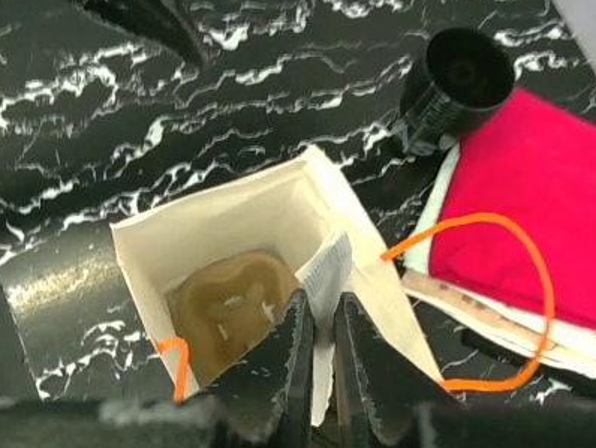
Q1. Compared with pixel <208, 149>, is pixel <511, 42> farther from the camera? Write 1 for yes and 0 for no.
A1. 1

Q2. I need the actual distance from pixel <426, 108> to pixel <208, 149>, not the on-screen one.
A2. ~22.1 centimeters

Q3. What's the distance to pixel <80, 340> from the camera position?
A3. ~53.0 centimeters

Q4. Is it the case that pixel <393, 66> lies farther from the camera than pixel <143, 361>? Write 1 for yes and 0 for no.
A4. 1

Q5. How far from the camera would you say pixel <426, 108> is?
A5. ~52.2 centimeters

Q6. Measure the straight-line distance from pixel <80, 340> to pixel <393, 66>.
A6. ~43.5 centimeters

